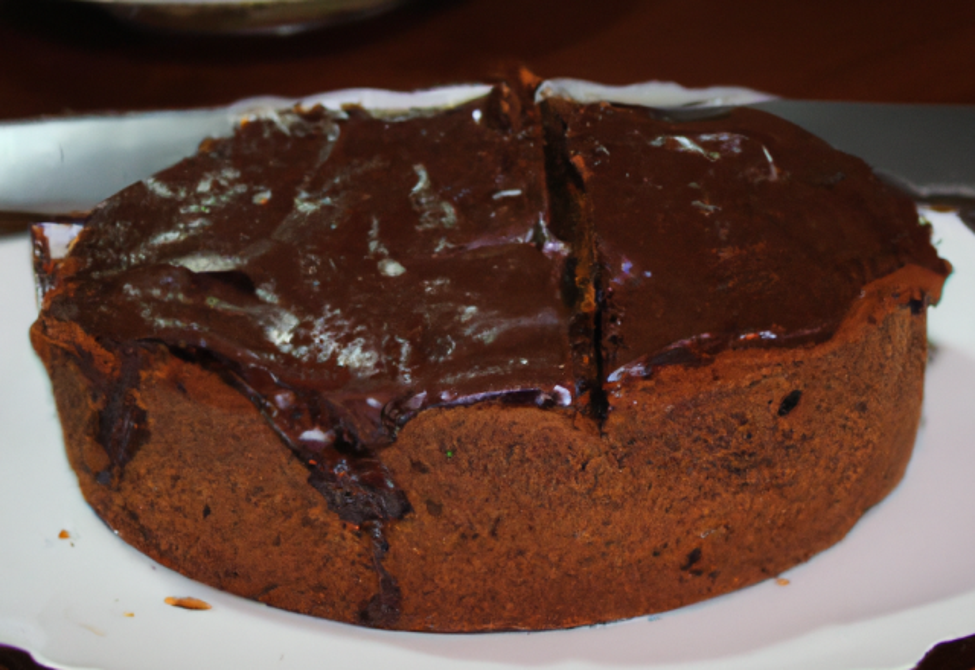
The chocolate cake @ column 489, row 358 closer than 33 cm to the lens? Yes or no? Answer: Yes
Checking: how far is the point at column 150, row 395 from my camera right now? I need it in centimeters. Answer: 24.9
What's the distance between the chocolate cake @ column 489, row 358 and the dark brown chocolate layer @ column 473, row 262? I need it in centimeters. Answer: 2.7
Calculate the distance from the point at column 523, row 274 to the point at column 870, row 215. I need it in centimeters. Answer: 9.5
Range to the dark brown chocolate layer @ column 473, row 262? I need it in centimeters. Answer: 24.7
